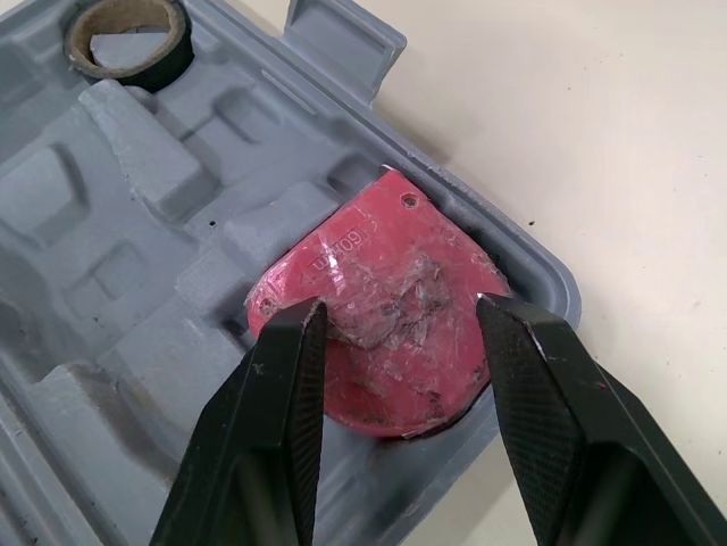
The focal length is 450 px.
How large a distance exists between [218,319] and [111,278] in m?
0.036

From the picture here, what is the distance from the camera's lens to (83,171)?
0.463 feet

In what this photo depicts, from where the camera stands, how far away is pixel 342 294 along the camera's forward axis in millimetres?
108

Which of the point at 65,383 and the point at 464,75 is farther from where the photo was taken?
the point at 464,75

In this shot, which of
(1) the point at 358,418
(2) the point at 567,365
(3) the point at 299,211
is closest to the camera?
(2) the point at 567,365

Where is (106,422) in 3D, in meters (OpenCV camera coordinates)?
(-0.064, 0.036, 0.108)

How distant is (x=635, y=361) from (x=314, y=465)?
0.086 meters

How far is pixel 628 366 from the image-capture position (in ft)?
0.376

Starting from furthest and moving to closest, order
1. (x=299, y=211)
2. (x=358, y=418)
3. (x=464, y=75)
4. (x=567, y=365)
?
(x=464, y=75) → (x=299, y=211) → (x=358, y=418) → (x=567, y=365)

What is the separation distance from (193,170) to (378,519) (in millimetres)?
106

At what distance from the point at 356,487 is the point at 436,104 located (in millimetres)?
117

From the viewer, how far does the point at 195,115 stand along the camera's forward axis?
0.145 metres

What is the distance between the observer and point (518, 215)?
13.1 centimetres

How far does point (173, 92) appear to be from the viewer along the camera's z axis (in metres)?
0.149

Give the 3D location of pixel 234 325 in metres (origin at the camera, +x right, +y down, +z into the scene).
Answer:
(-0.036, 0.014, 0.121)

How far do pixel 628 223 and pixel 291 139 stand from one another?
0.341 feet

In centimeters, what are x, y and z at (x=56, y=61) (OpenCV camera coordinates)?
(-10.9, -7.5, 15.6)

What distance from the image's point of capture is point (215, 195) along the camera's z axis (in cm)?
13.3

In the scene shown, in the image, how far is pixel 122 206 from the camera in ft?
0.446

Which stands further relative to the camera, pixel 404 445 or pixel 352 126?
pixel 352 126

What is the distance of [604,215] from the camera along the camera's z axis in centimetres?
13.0

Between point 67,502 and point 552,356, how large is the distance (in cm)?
10.9

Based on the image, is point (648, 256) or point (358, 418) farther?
point (648, 256)
